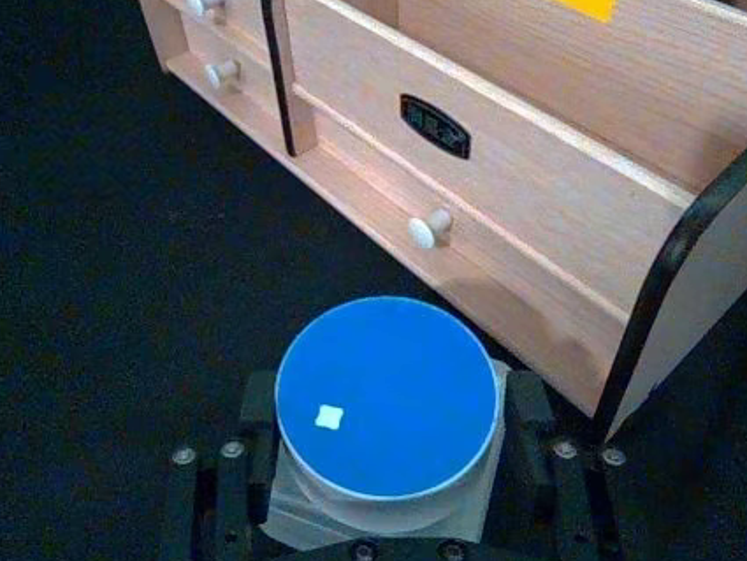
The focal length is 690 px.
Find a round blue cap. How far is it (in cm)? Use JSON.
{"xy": [387, 393], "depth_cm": 14.7}
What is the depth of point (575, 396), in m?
0.220
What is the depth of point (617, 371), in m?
0.180
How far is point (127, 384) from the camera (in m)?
0.236
